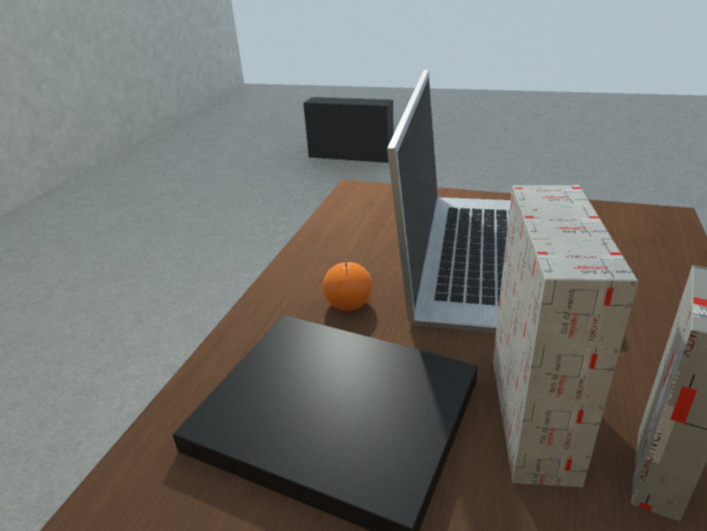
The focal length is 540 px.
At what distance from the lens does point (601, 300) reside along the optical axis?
350 mm

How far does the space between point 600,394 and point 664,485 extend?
0.093 meters

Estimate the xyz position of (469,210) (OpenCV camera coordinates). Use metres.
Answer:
(0.186, -0.088, 0.866)

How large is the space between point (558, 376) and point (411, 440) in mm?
145

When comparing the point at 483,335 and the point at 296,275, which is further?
the point at 296,275

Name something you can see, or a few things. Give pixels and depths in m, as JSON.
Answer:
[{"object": "box", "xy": [677, 411], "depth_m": 0.372}]

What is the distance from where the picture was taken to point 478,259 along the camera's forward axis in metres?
0.738

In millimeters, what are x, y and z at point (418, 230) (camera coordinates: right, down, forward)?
(82, -43, 676)

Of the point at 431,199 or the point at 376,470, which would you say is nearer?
the point at 376,470

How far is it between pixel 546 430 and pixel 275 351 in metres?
0.286

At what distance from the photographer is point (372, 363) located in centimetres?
55.4

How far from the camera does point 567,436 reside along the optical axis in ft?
1.373

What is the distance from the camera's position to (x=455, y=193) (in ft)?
3.132

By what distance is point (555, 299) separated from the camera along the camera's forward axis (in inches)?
13.92

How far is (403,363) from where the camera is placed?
1.806 ft

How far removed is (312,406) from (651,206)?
2.226ft

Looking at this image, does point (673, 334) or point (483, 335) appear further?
point (483, 335)

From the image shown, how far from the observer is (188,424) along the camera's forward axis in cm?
49.7
